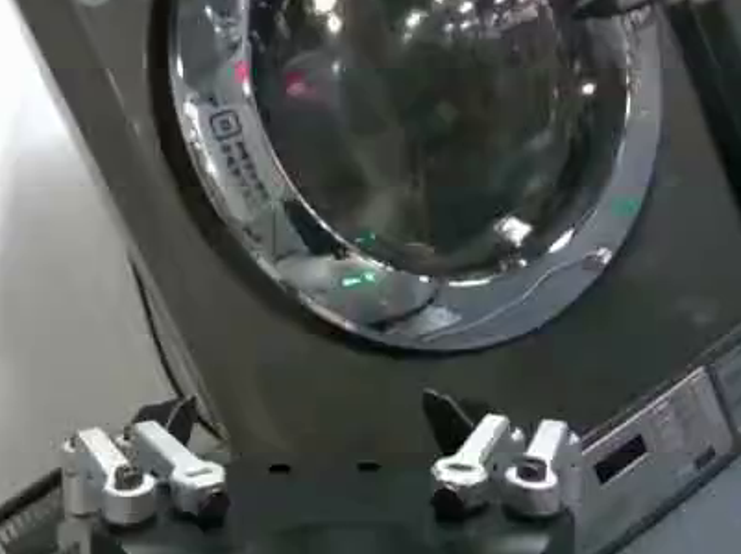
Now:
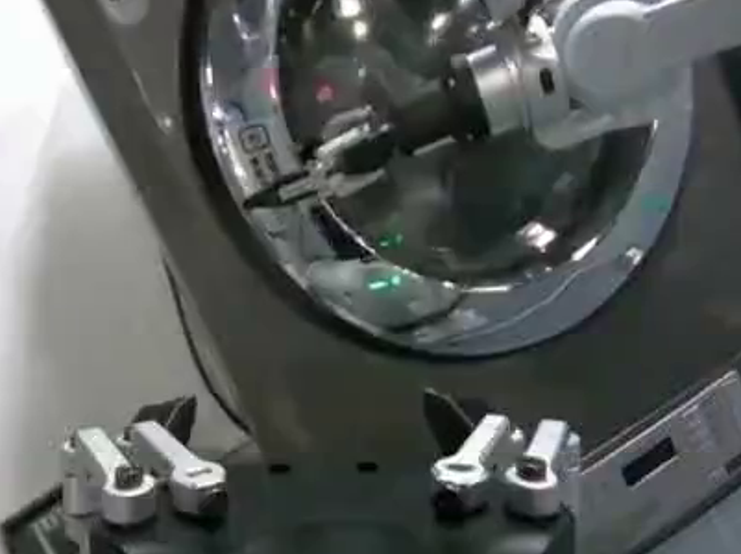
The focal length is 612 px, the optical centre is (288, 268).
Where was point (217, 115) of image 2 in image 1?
[188, 110]
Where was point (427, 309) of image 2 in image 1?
[401, 306]
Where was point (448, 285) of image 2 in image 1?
[424, 279]
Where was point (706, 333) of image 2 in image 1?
[676, 330]
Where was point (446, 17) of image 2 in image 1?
[421, 15]
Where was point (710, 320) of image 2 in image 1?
[679, 317]
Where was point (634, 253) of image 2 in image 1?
[604, 253]
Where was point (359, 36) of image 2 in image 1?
[333, 31]
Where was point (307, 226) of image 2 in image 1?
[281, 222]
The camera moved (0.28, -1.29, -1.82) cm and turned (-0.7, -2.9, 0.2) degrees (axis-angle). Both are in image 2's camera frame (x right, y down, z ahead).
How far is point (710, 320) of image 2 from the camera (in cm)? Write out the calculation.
Match in image 1: (679, 317)
Lens distortion: small
Corrected for the turn = (679, 317) rotated by (0.7, 2.9, -0.2) degrees = (724, 310)
Disparity in x = 724 - 710 = 14 px
Pixels from centre = 724 - 288 = 436 px
Depth = (focal length × move right - pixels from centre × move ahead) / disparity = (612 × 0.28 - 436 × (-1.82)) / 14 = (171.36 - (-793.52)) / 14 = 964.88 / 14 = 68.9 cm
